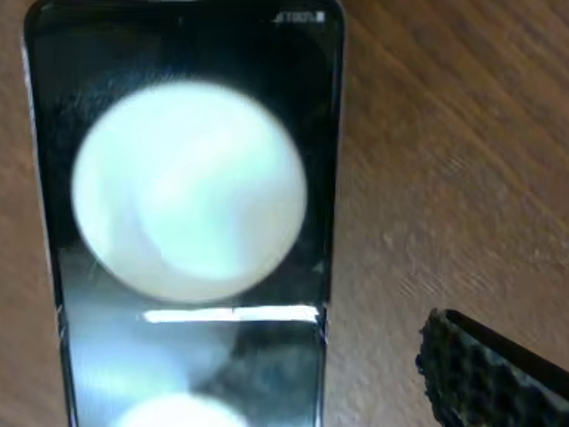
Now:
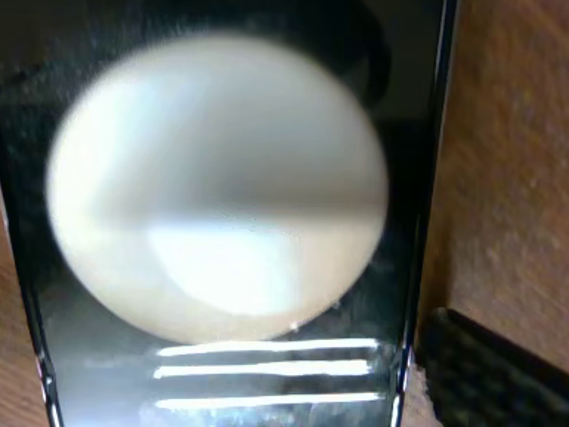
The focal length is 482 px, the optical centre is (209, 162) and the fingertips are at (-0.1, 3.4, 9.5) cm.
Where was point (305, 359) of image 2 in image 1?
[252, 315]
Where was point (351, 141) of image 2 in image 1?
[279, 152]
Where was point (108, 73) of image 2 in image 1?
[118, 103]
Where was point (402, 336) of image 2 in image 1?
[322, 297]
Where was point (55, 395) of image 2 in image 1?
[67, 341]
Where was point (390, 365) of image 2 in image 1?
[314, 322]
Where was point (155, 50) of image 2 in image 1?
[150, 90]
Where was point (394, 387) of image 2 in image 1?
[318, 340]
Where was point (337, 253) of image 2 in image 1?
[272, 235]
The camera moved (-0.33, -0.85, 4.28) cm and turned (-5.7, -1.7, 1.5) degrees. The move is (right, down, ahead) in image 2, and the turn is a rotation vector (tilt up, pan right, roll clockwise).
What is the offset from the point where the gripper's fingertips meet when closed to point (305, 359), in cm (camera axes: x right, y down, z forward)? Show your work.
Same point in image 1: (252, 315)
Lens distortion: small
Corrected for the turn = (252, 315) rotated by (5.7, 1.7, -1.5) degrees = (268, 263)
Parallax in y = 263 - 359 = -96 px
Pixels from centre = 263 - 162 = 101 px
Depth = (focal length * move down - pixels from centre * move ahead) / parallax = (482 * (-0.85) - 101 * 4.28) / (-96) = (-409.7 - 432.28) / (-96) = -841.98 / (-96) = 8.8 cm
Right of the camera = (x - centre x) * depth / focal length = (305 - 209) * 8.8 / 482 = 1.8 cm
Down from the camera = (y - centre y) * depth / focal length = (359 - 162) * 8.8 / 482 = 3.6 cm
Offset = (right, down, depth) - fingertips = (1.8, 3.6, 8.8) - (-0.1, 3.4, 9.5) = (1.9, 0.2, -0.7) cm
Would the fingertips close on that exact spot? yes
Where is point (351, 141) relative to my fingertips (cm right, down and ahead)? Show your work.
Same point in image 1: (279, 152)
Lens distortion: small
Corrected for the turn = (279, 152) rotated by (5.7, 1.7, -1.5) degrees = (293, 102)
Parallax in x = 293 - 351 = -58 px
Pixels from centre = 293 - 209 = 84 px
Depth = (focal length * move right - pixels from centre * move ahead) / parallax = (482 * (-0.33) - 84 * 4.28) / (-58) = (-159.06 - 359.52) / (-58) = -518.58 / (-58) = 8.9 cm
Right of the camera = (x - centre x) * depth / focal length = (351 - 209) * 8.9 / 482 = 2.6 cm
Down from the camera = (y - centre y) * depth / focal length = (141 - 162) * 8.9 / 482 = -0.4 cm
Offset = (right, down, depth) - fingertips = (2.6, -0.4, 8.9) - (-0.1, 3.4, 9.5) = (2.7, -3.8, -0.6) cm
Would the fingertips close on that exact spot? no
